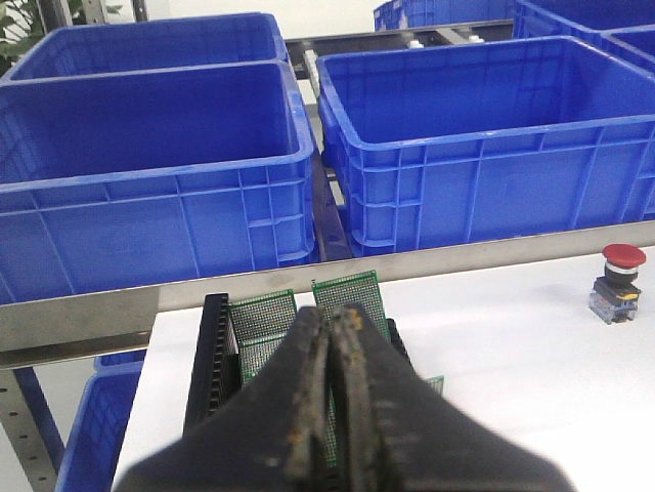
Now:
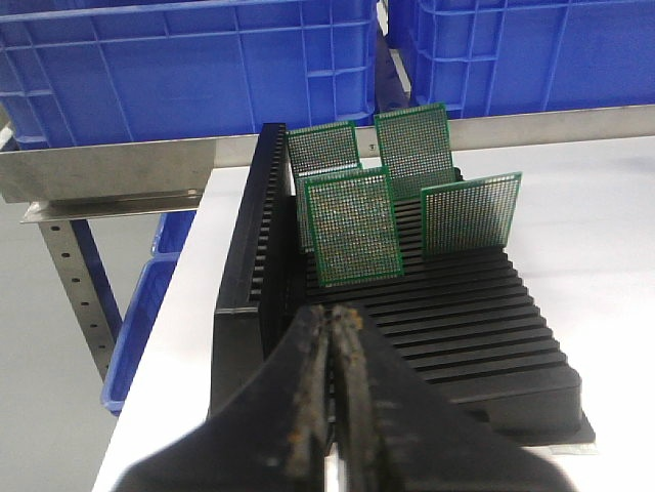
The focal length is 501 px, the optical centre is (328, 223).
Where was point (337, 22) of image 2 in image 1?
[274, 182]
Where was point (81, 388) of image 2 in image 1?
out of view
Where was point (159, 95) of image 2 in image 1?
[101, 250]
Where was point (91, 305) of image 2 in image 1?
[30, 438]
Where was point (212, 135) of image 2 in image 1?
[155, 282]
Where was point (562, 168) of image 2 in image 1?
[487, 301]
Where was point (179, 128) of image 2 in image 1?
[122, 277]
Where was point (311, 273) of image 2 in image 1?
hidden
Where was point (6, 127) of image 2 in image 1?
out of view
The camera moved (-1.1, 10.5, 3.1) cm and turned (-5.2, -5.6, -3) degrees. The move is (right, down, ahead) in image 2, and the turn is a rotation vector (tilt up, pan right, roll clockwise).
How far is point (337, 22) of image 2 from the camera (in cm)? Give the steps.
Match in image 1: (274, 182)
Lens distortion: small
Corrected for the turn = (274, 182) rotated by (5.2, 5.6, 3) degrees = (326, 135)
Shift in y = 135 - 22 = 113 px
Pixels from centre = 135 - 223 = -88 px
Depth = (focal length × move down - pixels from centre × move ahead) / shift = (501 × 10.5 - (-88) × 3.1) / 113 = (5260.5 - (-272.8)) / 113 = 5533.3 / 113 = 49.0 cm
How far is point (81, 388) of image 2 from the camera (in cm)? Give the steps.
Match in image 1: out of view, so can't triangulate
Depth ≈ 125.9 cm
